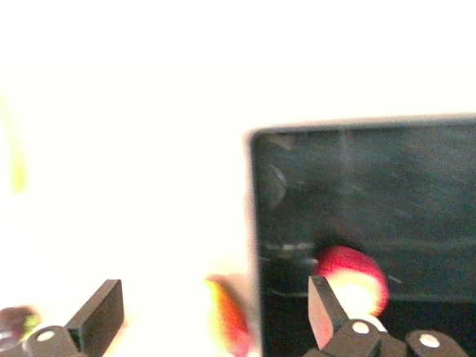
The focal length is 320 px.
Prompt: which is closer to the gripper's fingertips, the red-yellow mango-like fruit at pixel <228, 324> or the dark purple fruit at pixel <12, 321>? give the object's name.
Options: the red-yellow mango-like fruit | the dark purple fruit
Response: the red-yellow mango-like fruit

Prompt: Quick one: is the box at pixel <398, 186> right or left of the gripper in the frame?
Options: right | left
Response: right

